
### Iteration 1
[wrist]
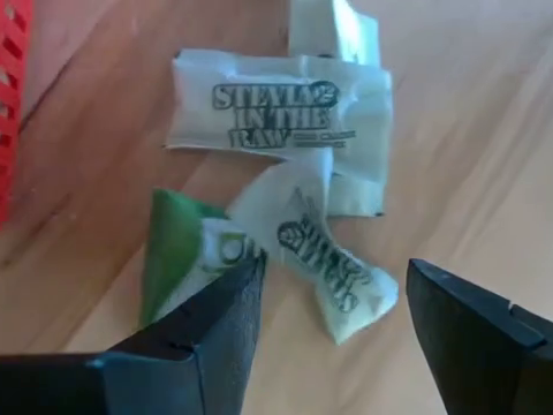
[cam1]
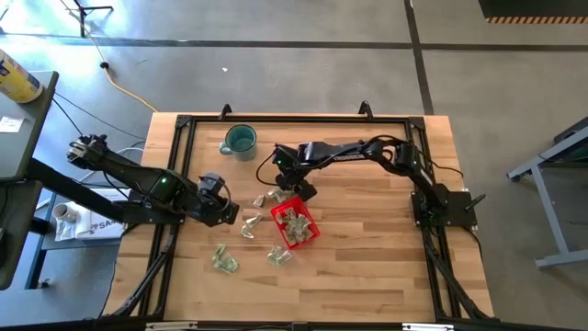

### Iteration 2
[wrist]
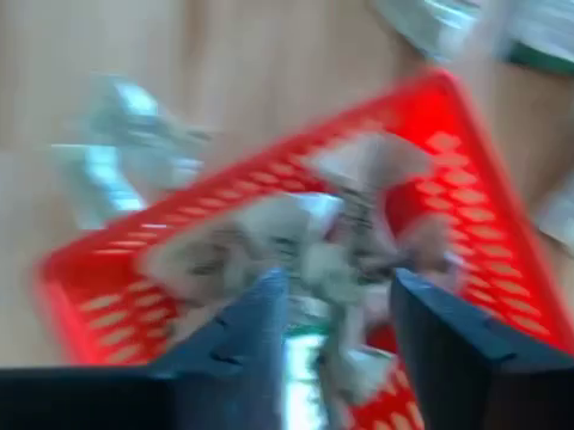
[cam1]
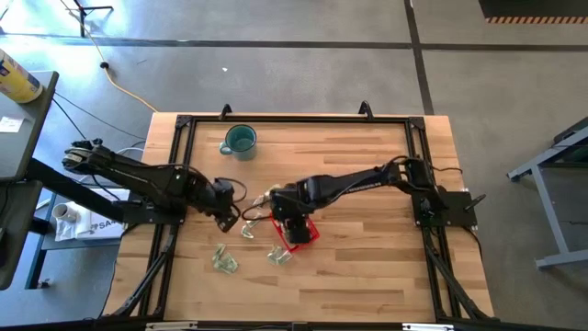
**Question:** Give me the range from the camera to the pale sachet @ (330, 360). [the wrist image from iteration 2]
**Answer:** 5.7 inches

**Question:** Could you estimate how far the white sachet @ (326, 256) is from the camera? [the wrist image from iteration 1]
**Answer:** 4.3 inches

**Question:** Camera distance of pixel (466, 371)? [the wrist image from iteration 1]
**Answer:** 2.9 inches

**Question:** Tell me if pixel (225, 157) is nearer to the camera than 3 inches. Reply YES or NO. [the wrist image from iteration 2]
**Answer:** NO

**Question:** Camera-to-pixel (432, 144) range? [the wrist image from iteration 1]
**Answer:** 4.8 inches

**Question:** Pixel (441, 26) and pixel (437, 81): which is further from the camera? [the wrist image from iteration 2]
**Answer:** pixel (441, 26)

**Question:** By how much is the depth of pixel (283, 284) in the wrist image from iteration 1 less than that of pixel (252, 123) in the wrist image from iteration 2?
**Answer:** 2.7 inches

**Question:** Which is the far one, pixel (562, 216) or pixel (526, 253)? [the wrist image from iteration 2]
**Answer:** pixel (562, 216)

